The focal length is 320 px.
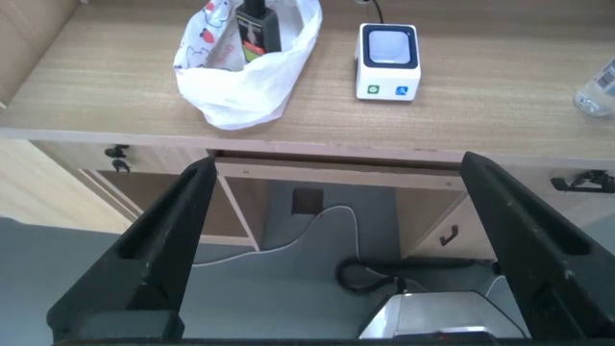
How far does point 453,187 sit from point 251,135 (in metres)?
0.400

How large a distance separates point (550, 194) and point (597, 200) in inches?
4.72

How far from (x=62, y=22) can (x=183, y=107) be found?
0.360 m

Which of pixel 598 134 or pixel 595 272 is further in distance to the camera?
pixel 598 134

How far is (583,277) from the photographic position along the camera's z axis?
0.073 meters

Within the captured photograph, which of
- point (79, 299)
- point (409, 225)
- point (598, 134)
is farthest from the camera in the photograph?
point (409, 225)

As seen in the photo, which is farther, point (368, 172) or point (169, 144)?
point (368, 172)

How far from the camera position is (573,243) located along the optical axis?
8.5 centimetres

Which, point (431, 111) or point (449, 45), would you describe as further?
point (449, 45)

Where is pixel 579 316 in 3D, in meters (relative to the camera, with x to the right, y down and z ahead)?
(0.063, 0.031, 0.071)

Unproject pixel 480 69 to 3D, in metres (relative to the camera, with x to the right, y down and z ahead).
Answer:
(0.320, -0.201, 0.568)

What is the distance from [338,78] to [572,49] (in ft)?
1.536

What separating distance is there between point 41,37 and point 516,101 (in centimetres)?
86.8

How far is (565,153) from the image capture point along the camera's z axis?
0.480 meters

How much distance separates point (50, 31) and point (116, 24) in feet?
0.391

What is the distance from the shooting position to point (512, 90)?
0.543m

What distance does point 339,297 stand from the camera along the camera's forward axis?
105.3 cm

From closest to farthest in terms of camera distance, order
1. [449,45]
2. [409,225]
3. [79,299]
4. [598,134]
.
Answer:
1. [79,299]
2. [598,134]
3. [449,45]
4. [409,225]

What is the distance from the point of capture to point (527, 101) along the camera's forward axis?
20.90 inches

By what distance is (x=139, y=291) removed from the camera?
0.243 feet

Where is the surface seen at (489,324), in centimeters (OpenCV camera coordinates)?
(47.6, 37.2, 80.8)

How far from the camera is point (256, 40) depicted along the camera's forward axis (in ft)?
1.661

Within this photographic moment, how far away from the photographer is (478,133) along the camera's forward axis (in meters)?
0.496
